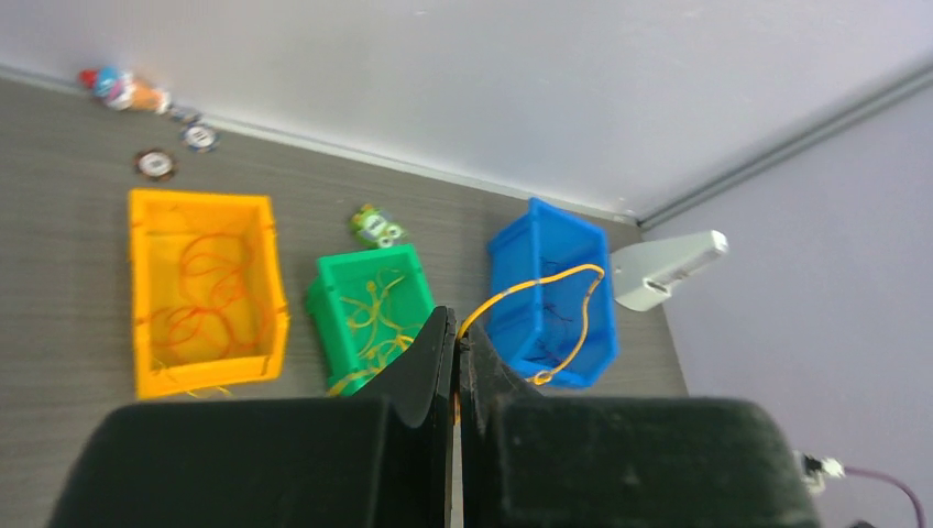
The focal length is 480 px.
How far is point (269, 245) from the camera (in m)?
0.47
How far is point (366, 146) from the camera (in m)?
0.68
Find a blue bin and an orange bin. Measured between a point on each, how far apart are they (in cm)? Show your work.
Blue bin: at (549, 242), depth ≈ 75.9 cm
Orange bin: at (208, 297), depth ≈ 49.1 cm
Difference across the image ≈ 40.6 cm
Depth difference = 75.9 - 49.1 = 26.8 cm
Total distance = sqrt(difference across the image^2 + depth difference^2) = sqrt(40.6^2 + 26.8^2) = 48.6 cm
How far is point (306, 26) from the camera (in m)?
0.49
